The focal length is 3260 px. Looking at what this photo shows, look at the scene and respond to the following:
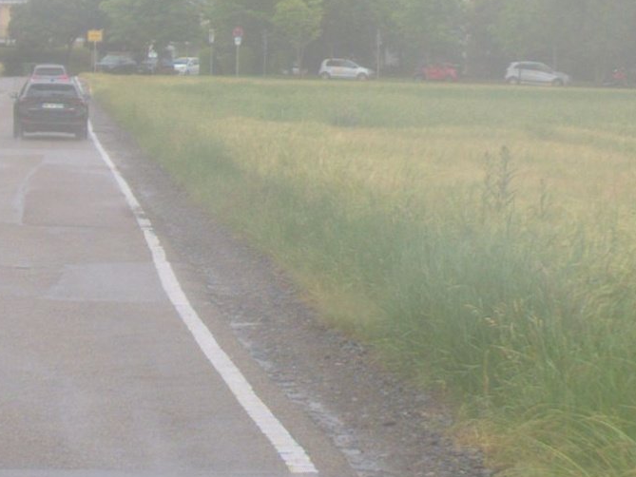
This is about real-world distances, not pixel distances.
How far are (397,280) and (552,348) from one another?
548 centimetres

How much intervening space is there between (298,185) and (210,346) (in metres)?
14.5

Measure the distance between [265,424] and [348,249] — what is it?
33.6ft

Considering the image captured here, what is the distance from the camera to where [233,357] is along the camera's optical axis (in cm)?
1765

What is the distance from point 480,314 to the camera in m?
15.6

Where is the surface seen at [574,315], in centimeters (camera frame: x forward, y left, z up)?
(1499, -117, -35)

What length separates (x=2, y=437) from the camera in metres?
13.8

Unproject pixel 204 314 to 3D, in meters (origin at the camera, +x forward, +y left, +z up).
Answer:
(20.61, 0.72, -0.47)

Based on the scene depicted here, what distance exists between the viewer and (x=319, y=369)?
17200 mm

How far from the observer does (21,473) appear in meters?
12.7

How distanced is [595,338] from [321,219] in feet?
40.6

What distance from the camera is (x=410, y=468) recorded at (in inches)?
523

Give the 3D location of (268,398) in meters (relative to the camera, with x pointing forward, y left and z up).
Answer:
(15.82, 0.24, -0.77)

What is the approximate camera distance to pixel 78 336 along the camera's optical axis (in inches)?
747

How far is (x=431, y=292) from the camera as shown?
54.9 feet

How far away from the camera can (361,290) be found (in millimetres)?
21406
